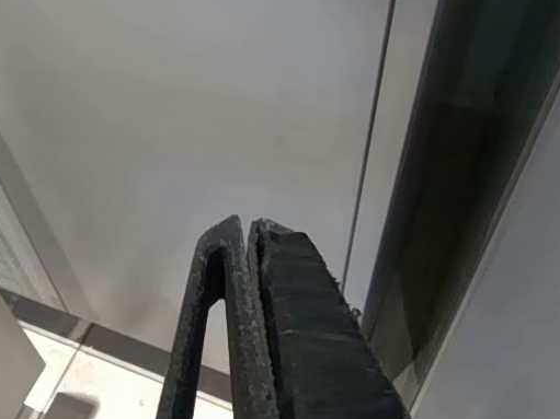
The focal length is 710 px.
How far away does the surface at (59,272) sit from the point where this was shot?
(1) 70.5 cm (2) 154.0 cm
(1) 70.5 cm
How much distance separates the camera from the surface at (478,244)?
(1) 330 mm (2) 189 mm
(1) 330 mm
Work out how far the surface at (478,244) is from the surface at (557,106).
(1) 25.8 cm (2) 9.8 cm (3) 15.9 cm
(2) 9.8 cm
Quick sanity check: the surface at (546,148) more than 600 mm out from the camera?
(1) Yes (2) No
(2) No
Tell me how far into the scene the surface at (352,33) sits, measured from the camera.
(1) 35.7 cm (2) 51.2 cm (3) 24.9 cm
(1) 35.7 cm
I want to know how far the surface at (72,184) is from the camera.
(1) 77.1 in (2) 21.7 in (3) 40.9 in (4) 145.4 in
(2) 21.7 in
